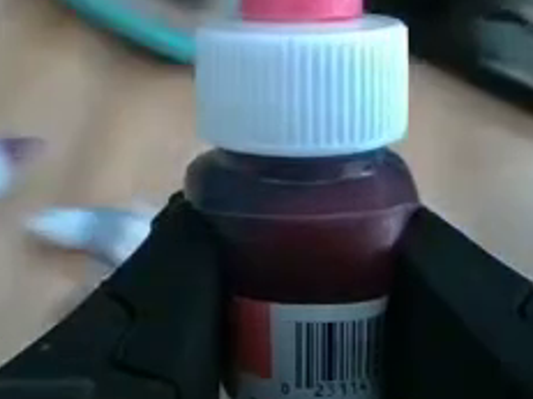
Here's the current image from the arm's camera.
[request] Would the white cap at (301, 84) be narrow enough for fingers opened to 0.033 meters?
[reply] yep
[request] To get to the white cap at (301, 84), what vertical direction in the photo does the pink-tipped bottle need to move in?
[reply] up
